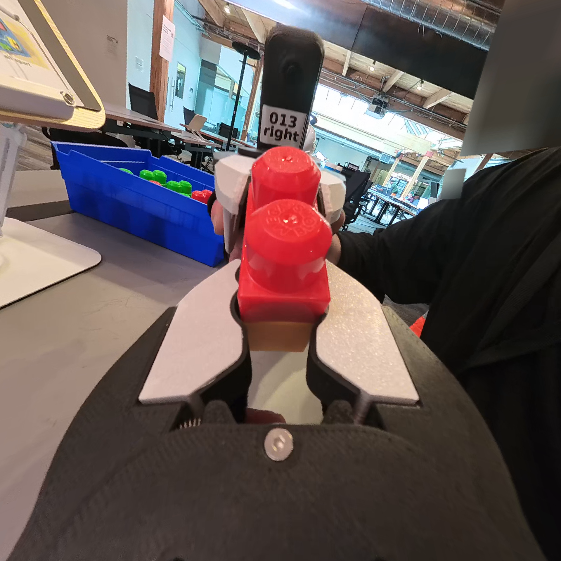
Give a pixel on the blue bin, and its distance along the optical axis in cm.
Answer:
(136, 209), 37.0 cm

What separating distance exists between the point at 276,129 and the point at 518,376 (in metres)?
0.30

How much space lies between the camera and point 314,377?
0.237 feet

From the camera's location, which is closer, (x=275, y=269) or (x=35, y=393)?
(x=275, y=269)

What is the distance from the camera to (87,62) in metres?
4.58

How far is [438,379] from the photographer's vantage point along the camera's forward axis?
0.07 meters

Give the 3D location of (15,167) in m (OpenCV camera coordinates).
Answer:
(-0.281, -0.120, 0.250)

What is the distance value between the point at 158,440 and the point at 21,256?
1.173 feet

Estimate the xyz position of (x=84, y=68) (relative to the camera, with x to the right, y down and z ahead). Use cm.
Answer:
(-385.6, -416.6, 462.5)

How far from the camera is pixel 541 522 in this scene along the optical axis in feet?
0.52

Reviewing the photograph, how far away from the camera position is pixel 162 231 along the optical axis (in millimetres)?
380

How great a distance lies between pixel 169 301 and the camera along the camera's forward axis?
11.60 inches

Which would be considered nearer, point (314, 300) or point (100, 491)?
point (100, 491)

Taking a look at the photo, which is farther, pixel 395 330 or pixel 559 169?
pixel 559 169

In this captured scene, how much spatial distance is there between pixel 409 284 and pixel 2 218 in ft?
1.85

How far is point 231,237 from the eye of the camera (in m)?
0.15

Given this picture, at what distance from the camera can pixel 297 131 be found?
8.34 inches

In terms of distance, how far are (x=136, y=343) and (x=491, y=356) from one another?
0.29 metres

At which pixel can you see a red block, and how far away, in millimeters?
[283, 258], 72 millimeters
